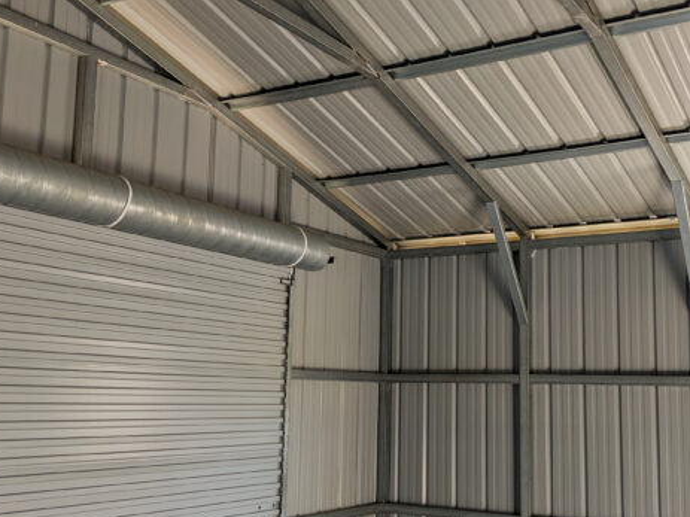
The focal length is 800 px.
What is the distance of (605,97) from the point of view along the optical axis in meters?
5.98

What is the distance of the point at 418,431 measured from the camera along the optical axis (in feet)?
28.0

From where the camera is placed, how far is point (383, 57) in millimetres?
6156

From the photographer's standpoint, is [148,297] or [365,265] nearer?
[148,297]

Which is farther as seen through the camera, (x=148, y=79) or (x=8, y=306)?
(x=148, y=79)

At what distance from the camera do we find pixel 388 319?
8.89 meters

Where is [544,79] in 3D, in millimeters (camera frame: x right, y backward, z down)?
(1496, -5959, -1336)

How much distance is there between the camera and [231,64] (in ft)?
21.7

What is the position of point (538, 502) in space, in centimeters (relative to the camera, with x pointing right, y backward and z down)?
(191, -772, 241)

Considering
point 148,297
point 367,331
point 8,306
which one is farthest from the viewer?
point 367,331

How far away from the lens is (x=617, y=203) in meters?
7.36

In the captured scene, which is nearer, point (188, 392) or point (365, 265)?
point (188, 392)

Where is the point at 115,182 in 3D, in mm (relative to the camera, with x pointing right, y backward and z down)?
(-1590, -5658, -525)

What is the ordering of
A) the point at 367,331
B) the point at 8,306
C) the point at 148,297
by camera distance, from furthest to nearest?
1. the point at 367,331
2. the point at 148,297
3. the point at 8,306

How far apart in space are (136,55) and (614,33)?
3582 millimetres

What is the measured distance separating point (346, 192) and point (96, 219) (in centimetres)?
312

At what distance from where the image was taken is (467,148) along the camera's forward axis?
699 centimetres

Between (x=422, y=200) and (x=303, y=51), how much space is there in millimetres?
2306

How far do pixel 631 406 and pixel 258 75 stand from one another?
14.8ft

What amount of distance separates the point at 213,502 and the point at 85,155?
116 inches

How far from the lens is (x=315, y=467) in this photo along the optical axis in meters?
7.76

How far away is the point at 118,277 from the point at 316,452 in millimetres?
2891
